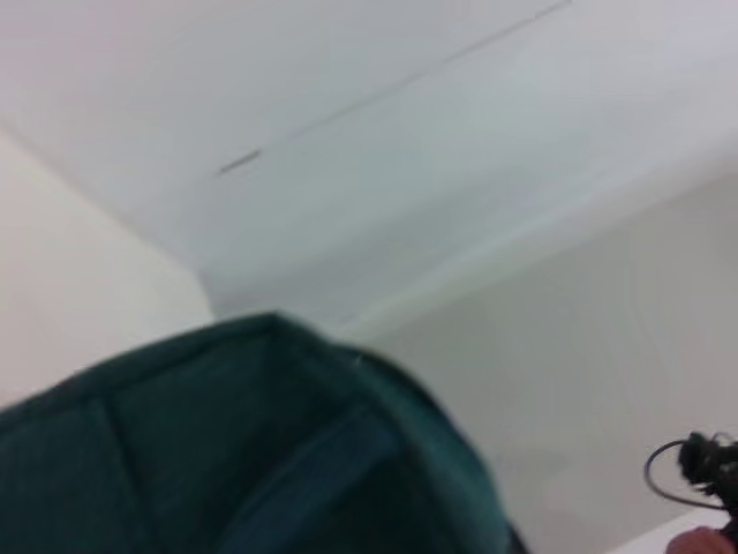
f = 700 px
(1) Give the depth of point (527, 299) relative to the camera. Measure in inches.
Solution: It's about 60.5 inches away.
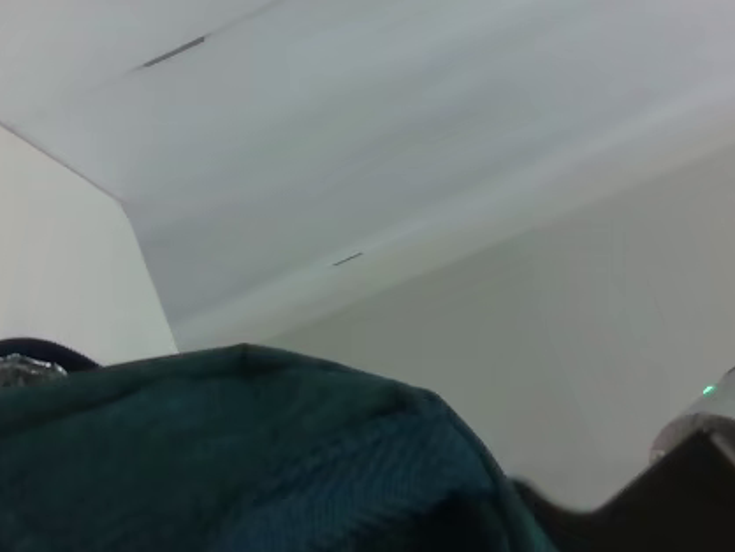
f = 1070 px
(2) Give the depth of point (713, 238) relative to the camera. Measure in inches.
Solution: It's about 61.0 inches away.
